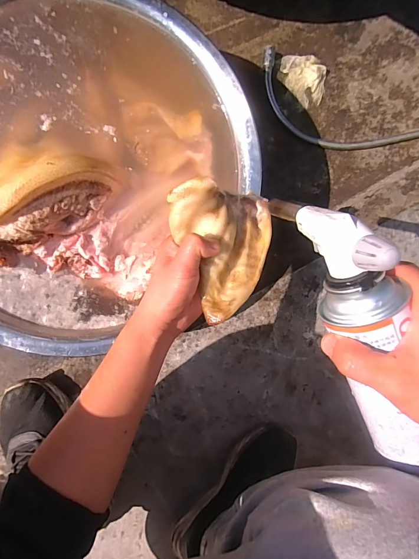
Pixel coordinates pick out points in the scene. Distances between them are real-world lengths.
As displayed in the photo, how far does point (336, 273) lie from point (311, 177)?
18.15 inches

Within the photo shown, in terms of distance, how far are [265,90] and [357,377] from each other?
0.580 meters

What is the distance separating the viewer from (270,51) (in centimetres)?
61.6

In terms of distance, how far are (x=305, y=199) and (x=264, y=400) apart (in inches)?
15.42

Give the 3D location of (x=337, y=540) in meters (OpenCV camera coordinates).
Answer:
(0.091, 0.184, 0.234)

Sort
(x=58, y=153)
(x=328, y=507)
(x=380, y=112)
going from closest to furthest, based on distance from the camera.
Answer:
1. (x=328, y=507)
2. (x=58, y=153)
3. (x=380, y=112)

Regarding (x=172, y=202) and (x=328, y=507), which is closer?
(x=328, y=507)

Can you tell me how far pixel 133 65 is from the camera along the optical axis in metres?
0.477

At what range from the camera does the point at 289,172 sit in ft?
2.115

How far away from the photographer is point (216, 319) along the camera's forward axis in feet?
1.108

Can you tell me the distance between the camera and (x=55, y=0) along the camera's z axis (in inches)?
17.64

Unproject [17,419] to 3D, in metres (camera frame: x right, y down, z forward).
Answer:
(-0.298, 0.218, 0.517)

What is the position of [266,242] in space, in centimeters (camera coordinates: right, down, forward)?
(6.3, -4.1, 36.7)

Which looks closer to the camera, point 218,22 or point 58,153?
point 58,153

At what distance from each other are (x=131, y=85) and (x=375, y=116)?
1.570 feet

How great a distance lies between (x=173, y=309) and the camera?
327mm

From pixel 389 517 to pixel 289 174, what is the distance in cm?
55.7

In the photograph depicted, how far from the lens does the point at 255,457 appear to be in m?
0.577

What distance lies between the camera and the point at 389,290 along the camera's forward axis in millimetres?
241

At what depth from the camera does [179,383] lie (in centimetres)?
59.2

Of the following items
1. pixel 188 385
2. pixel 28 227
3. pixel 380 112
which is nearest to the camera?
pixel 28 227

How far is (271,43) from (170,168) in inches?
13.75

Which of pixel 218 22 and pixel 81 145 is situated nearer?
pixel 81 145
